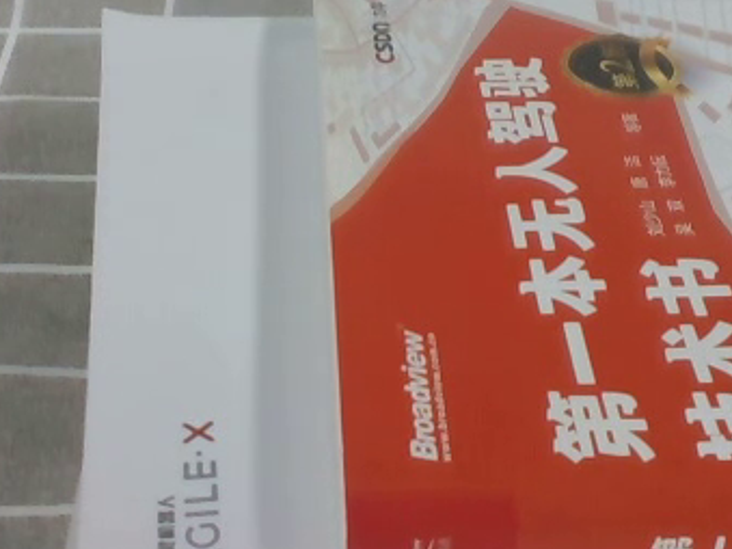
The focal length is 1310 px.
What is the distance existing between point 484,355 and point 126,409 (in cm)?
7.3

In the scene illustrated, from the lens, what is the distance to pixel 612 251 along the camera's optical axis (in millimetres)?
273

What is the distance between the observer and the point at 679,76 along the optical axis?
32.3cm

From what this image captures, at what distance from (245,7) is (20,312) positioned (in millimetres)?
152

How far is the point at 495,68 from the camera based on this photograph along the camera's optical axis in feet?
1.066

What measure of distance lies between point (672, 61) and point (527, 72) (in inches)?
1.45

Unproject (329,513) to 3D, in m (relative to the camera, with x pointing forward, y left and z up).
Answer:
(0.242, 0.007, -0.044)

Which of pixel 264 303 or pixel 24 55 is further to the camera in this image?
pixel 24 55

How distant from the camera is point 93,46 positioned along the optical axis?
1.327ft

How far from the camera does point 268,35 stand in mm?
363

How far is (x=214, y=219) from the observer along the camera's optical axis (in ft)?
1.004

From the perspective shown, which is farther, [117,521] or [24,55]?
[24,55]

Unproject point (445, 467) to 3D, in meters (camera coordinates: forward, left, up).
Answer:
(0.228, -0.014, -0.034)

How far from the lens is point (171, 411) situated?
263mm

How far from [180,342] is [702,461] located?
0.360 ft

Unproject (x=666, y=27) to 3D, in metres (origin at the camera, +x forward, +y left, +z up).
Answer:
(0.341, -0.078, 0.064)

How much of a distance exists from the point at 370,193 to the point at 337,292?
3.5 cm

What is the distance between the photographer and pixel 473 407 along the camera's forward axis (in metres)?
0.239

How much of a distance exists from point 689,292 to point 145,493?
11.4 centimetres

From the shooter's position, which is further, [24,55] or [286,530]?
[24,55]

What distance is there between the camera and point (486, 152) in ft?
0.980
